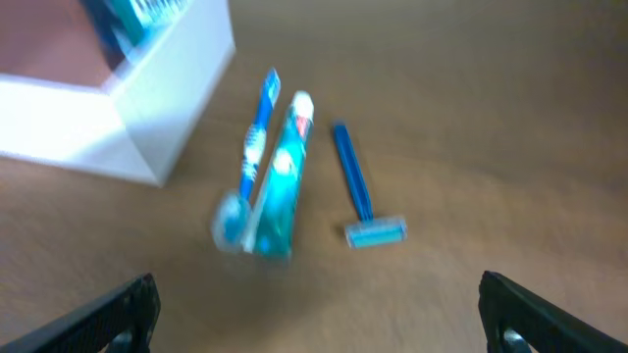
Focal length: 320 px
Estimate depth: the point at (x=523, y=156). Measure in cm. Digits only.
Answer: 29.1
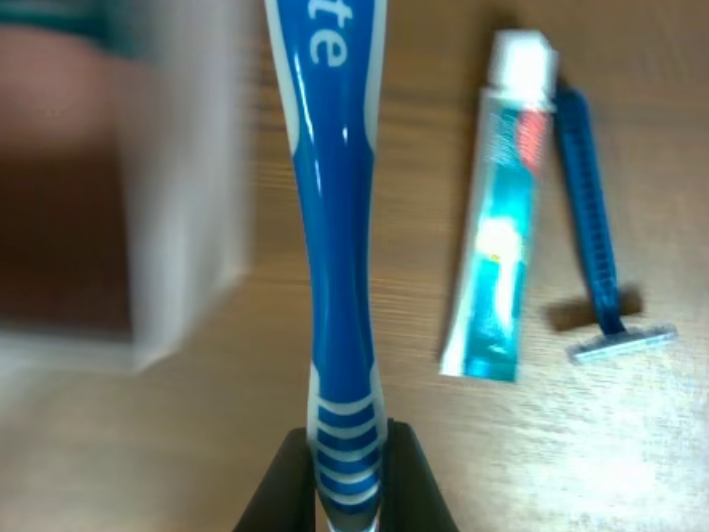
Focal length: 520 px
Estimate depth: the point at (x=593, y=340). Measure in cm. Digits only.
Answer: 24.4
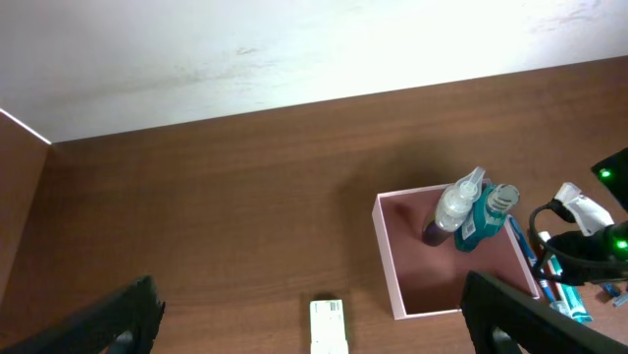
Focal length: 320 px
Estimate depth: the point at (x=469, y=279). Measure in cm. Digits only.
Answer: 9.3
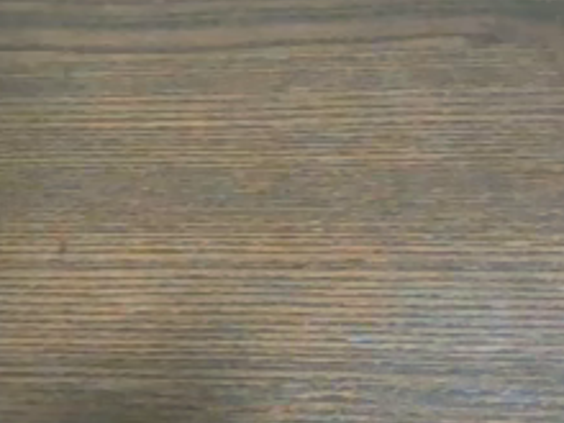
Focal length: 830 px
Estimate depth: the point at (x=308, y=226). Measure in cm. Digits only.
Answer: 21.7
